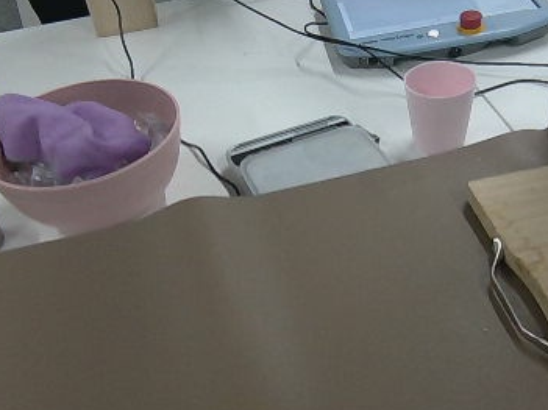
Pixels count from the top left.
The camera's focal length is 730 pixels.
Prompt: distance camera point <531, 237>
a: 698 mm
b: 496 mm
Response: b

Prompt: How far into the scene is point <189, 200>, counting from the camera?
a: 291 mm
b: 71 mm
c: 144 mm
d: 590 mm
Response: d

Prompt: Let me know the depth of point <119, 148>.
a: 700 mm
b: 1408 mm
Response: a

